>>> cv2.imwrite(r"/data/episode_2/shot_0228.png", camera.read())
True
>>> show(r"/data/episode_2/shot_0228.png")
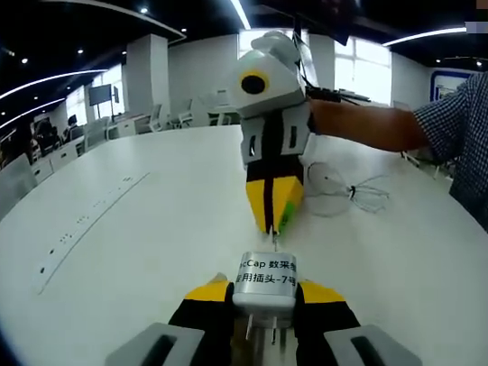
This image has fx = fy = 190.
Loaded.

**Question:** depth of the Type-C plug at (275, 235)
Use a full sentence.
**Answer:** The camera sees the Type-C plug at (275, 235) at a depth of 16.7 centimetres.

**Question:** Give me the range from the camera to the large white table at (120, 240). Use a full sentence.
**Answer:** The large white table at (120, 240) is at a depth of 17.0 centimetres.

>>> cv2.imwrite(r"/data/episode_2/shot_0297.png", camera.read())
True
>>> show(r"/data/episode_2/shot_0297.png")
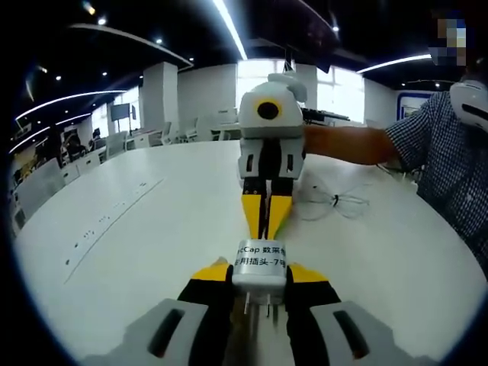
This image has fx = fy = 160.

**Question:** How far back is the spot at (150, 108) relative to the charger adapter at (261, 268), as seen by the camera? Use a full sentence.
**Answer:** The camera's distance to the spot at (150, 108) is greater than its distance to the charger adapter at (261, 268) by 295.1 centimetres.

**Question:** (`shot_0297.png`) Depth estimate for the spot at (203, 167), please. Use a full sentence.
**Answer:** From the lens, the spot at (203, 167) is about 37.6 centimetres away.

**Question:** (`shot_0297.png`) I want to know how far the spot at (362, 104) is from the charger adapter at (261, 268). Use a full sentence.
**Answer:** The distance from the spot at (362, 104) to the charger adapter at (261, 268) is 516.4 centimetres.

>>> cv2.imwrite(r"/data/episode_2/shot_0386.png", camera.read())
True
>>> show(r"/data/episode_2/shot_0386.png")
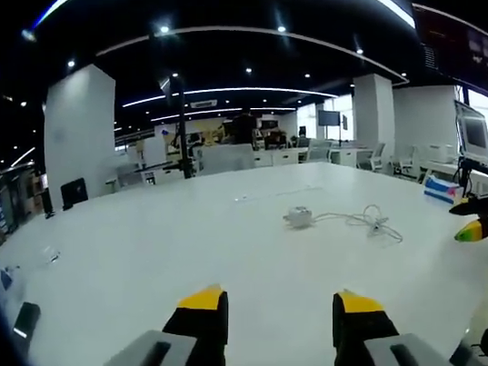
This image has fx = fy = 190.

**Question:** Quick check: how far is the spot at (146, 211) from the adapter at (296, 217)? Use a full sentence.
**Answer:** The 3D distance between the spot at (146, 211) and the adapter at (296, 217) comes to 48.5 centimetres.

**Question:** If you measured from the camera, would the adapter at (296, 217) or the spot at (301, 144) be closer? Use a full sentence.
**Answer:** Depth-wise, of the adapter at (296, 217) and the spot at (301, 144), the nearer is the adapter at (296, 217).

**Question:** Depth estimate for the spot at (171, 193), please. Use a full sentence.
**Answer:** The spot at (171, 193) has a depth from the camera of 78.2 centimetres.

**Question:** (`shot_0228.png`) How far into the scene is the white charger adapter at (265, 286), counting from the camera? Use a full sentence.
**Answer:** In camera coordinates, the white charger adapter at (265, 286) has a depth of 8.5 centimetres.

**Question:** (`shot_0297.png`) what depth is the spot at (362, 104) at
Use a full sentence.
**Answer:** Along the camera's viewing axis, the spot at (362, 104) is 341.8 centimetres out.

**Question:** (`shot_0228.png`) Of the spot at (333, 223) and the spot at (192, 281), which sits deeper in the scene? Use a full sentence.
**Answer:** Between the spot at (333, 223) and the spot at (192, 281), the one lying at greater depth is the spot at (333, 223).

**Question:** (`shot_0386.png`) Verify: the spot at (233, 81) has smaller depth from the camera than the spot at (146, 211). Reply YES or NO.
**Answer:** NO.

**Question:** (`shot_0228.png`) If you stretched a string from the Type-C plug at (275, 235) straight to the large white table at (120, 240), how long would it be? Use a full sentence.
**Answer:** The 3D distance between the Type-C plug at (275, 235) and the large white table at (120, 240) comes to 16.5 centimetres.

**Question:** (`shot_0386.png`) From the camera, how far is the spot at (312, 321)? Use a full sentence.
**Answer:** The spot at (312, 321) lies at roughly 14.7 centimetres from the camera.

